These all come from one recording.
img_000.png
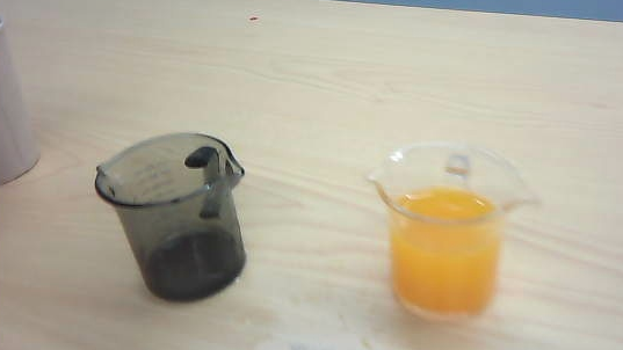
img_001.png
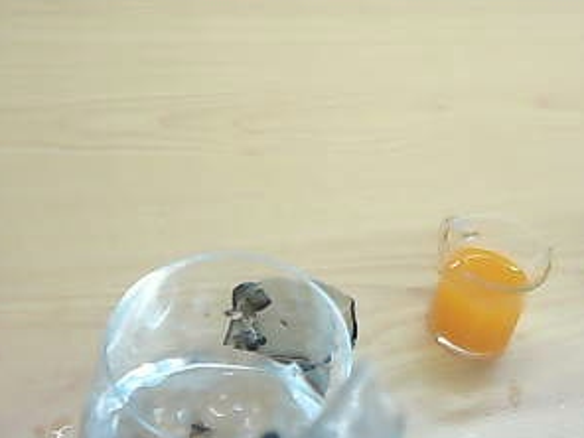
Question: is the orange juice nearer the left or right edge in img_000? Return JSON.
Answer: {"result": "right"}

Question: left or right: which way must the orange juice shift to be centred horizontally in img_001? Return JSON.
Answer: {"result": "left"}

